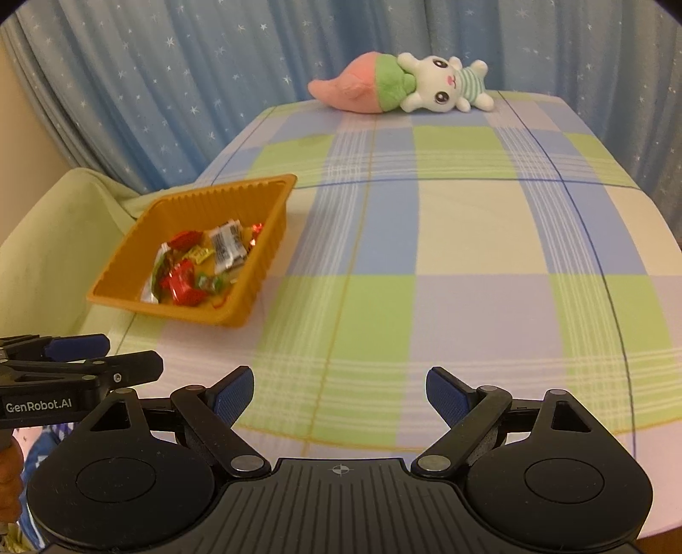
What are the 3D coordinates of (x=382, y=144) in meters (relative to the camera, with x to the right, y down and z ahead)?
(0.072, -0.255, 0.496)

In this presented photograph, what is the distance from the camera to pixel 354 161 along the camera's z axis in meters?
0.477

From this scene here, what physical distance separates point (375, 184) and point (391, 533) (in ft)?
1.440

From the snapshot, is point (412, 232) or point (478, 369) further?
point (412, 232)

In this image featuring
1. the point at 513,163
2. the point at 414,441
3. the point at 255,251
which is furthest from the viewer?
the point at 513,163

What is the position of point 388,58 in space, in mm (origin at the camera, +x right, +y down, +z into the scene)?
(96, -467, 496)

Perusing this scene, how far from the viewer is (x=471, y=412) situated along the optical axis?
7.6 centimetres

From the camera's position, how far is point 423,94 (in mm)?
508

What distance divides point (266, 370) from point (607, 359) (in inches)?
12.98

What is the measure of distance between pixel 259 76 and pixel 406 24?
1.434ft

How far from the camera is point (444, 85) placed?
48.4cm

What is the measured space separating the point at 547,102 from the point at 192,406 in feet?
2.725

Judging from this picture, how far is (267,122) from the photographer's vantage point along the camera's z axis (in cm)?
69.2

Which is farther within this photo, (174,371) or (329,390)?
(174,371)

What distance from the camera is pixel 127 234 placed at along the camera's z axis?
1.326 feet

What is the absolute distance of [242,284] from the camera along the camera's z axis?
0.280 m

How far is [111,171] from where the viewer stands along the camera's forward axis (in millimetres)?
1044

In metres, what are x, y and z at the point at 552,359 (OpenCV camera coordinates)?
(0.188, 0.057, 0.233)

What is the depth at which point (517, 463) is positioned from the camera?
0.169 ft

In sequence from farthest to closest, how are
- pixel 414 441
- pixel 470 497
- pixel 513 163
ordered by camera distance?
pixel 513 163 → pixel 414 441 → pixel 470 497

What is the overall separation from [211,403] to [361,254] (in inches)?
11.31

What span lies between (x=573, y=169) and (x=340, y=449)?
0.500 m

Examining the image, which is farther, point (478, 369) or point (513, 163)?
point (513, 163)
